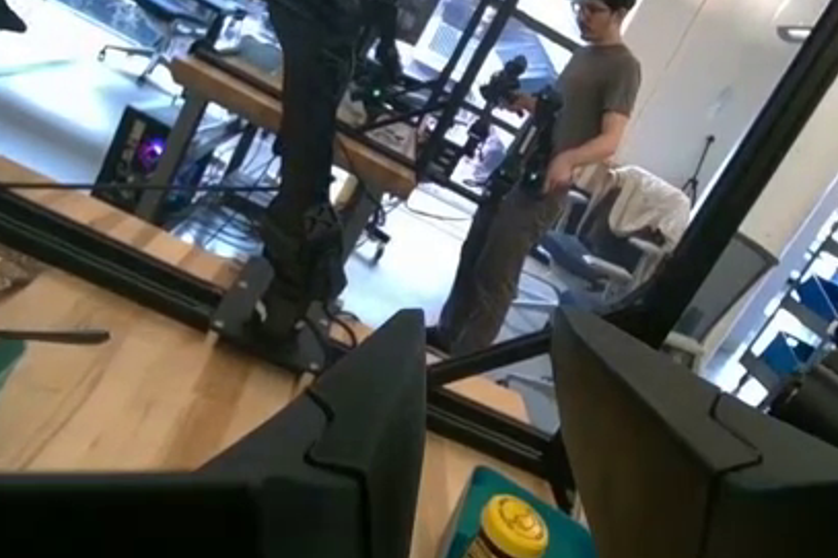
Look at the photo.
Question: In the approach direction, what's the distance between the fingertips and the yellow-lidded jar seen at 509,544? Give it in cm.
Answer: 25

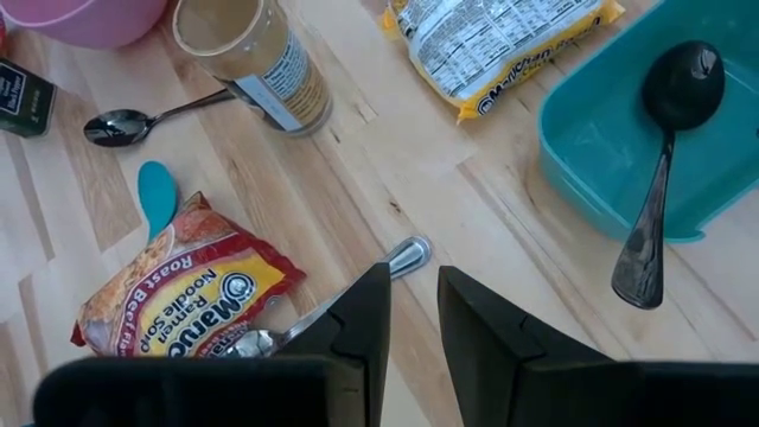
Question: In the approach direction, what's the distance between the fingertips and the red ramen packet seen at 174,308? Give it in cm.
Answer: 11

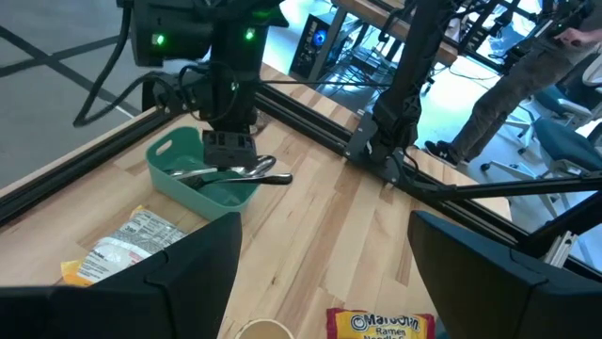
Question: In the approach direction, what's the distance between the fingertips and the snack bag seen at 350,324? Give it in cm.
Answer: 19

